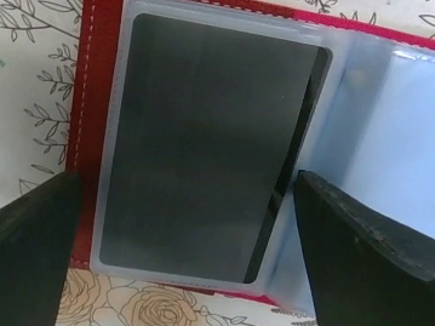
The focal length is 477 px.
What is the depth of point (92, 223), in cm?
16.0
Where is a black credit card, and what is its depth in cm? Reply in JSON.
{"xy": [208, 146], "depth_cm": 14.9}
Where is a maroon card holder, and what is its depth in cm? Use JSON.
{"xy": [90, 80], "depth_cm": 14.5}
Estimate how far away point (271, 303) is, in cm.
17.4
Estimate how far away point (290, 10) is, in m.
0.134
